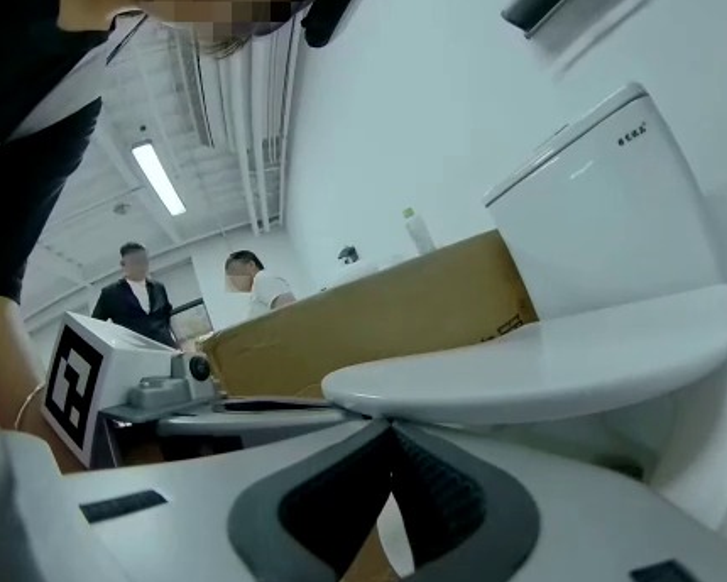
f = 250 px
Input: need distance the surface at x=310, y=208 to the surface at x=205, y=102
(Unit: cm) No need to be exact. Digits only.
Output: 133
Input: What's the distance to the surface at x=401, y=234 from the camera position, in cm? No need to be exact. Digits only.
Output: 125
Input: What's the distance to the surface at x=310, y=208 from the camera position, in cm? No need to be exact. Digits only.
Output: 246
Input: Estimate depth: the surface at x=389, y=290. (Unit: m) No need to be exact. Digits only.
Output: 0.41
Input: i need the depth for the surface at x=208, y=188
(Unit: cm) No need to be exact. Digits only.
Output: 294
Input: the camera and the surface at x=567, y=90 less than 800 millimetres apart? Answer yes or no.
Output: yes
